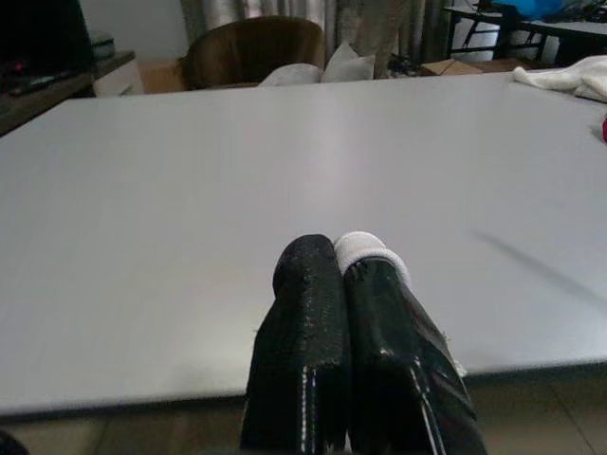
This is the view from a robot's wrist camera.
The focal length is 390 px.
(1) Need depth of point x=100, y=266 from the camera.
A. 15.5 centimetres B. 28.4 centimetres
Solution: B. 28.4 centimetres
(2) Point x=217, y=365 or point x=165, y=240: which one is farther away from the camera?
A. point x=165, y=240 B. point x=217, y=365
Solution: A. point x=165, y=240
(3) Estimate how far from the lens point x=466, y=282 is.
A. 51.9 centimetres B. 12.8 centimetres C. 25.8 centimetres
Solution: C. 25.8 centimetres
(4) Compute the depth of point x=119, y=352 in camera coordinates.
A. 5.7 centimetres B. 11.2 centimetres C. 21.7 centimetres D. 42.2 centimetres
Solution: C. 21.7 centimetres
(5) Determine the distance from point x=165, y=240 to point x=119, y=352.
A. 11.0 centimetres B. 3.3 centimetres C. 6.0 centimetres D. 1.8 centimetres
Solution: A. 11.0 centimetres
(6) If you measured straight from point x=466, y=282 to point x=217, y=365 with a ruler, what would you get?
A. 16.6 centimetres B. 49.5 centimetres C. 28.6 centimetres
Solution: A. 16.6 centimetres
